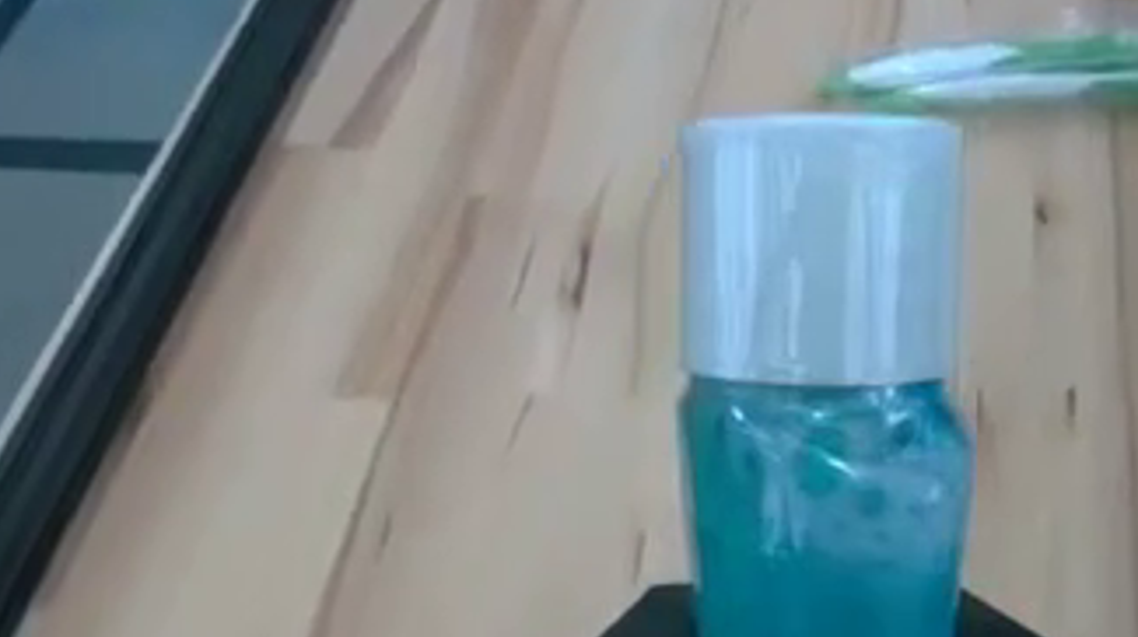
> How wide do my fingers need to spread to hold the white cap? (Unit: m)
0.021
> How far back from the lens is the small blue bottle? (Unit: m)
0.082
